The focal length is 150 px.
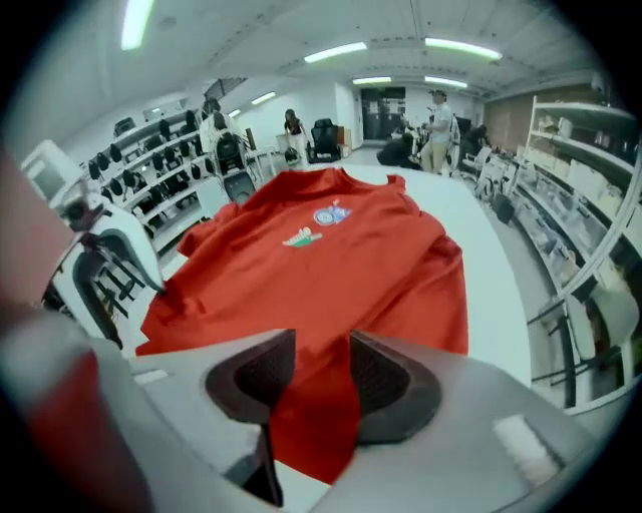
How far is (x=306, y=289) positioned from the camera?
174 millimetres

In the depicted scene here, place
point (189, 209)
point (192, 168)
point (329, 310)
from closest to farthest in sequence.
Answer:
point (329, 310), point (192, 168), point (189, 209)

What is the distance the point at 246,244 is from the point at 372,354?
0.790 feet

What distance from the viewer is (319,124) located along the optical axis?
2.300m

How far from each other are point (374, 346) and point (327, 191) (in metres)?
0.317

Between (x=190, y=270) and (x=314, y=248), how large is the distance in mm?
190

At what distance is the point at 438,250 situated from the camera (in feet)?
0.608

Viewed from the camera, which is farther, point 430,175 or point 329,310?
point 430,175

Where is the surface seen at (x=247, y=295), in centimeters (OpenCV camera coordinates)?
(-9.1, 4.7, 17.6)

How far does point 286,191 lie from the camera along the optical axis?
0.335 m

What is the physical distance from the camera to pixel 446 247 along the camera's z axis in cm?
18.1

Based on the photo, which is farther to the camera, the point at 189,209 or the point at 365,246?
the point at 189,209

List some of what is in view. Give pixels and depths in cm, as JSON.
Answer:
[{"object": "red fabric", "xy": [330, 249], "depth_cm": 20.7}]

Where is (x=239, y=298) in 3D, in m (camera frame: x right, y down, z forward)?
(-0.102, 0.051, 0.174)

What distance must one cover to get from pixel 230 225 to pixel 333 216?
187 mm

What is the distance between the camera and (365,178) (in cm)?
45.2

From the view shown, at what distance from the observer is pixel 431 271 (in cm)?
16.8

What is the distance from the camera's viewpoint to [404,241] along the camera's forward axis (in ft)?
0.624
